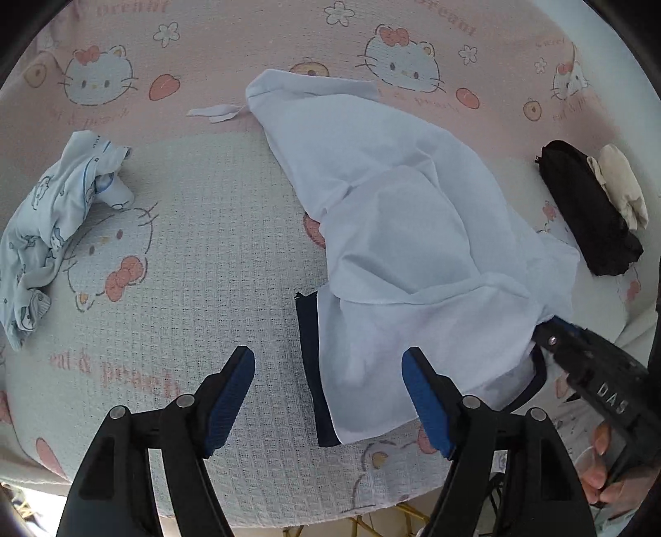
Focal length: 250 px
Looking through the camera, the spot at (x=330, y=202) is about 0.211 metres away.
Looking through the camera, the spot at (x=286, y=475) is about 0.138 metres away.
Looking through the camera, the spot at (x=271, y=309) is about 0.185 metres away.
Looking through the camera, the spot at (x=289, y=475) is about 0.138 metres away.
